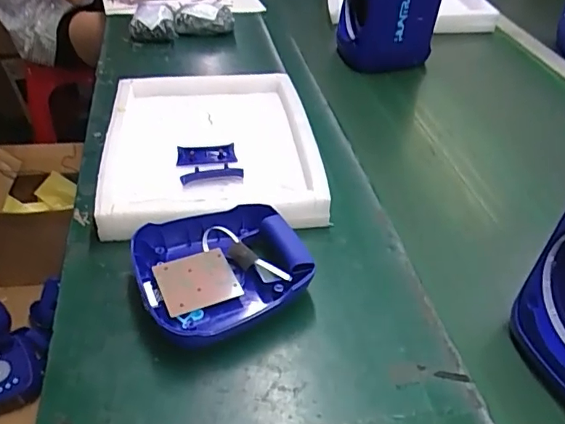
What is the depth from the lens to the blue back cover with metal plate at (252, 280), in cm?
56.4
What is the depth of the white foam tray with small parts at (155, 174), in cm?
74.9
